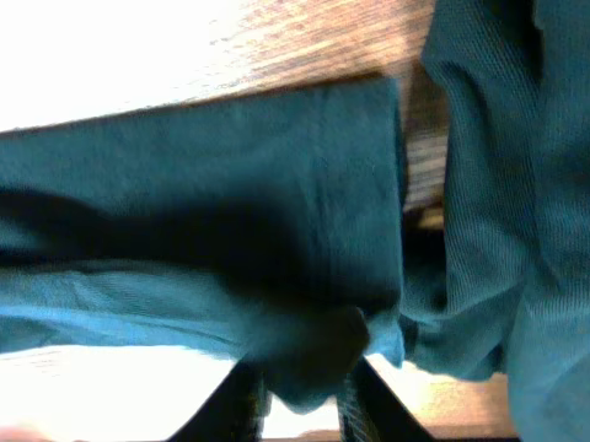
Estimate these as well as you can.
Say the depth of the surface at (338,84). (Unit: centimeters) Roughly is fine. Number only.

12

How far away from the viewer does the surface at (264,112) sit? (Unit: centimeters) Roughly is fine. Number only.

13

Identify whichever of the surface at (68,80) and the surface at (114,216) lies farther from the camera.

surface at (114,216)

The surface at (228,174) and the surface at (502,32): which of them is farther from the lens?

surface at (228,174)

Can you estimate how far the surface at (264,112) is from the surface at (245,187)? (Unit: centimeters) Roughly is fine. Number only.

3

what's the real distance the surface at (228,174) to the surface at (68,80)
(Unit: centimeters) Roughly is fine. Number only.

6

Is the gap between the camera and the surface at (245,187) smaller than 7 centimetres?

No

